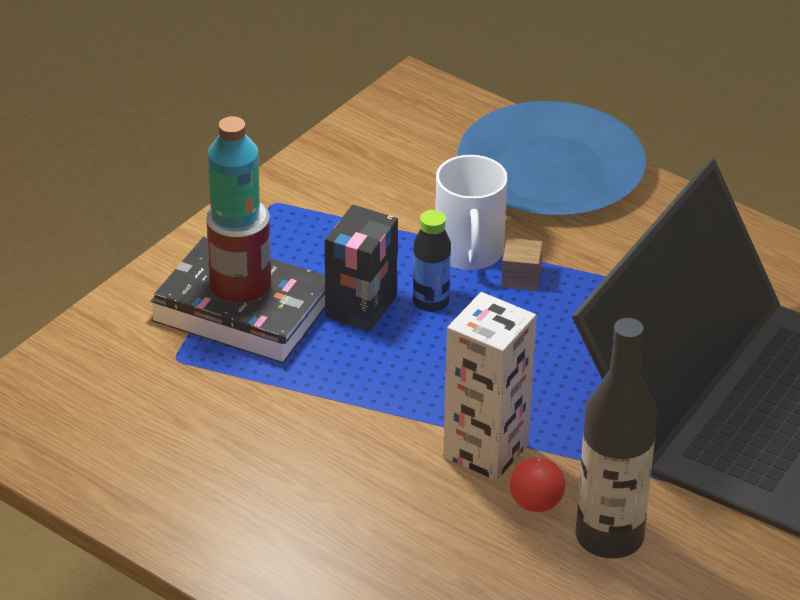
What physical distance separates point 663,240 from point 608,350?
0.17m

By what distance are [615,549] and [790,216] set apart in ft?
5.57

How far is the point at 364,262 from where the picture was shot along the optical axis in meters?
2.99

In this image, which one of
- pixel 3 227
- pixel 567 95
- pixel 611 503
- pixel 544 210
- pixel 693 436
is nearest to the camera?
pixel 611 503

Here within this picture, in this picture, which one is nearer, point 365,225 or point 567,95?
point 365,225

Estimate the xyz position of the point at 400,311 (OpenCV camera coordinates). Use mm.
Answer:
(1, 14, 3089)

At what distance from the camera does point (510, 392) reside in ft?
9.19

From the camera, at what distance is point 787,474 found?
9.390 ft

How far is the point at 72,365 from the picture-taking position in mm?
3008

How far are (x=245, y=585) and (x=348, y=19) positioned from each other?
7.294 ft

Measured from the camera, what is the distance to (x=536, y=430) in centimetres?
293.0

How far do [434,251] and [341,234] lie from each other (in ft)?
0.38

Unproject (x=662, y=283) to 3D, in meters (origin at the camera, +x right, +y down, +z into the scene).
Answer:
(0.301, -0.019, 2.915)

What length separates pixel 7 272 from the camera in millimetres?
4217

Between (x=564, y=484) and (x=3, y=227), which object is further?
(x=3, y=227)

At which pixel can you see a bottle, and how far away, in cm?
(617,452), 267.3 cm

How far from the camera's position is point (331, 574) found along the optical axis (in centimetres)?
275.4

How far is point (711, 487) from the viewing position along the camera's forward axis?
284.5 centimetres
